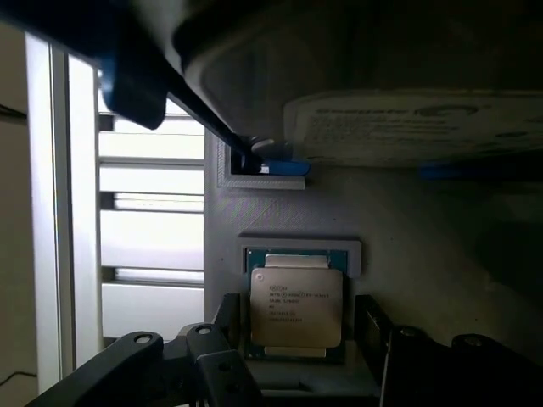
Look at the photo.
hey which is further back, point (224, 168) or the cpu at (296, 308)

The cpu at (296, 308).

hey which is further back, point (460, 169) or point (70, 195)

Point (70, 195).

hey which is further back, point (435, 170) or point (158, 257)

Point (158, 257).

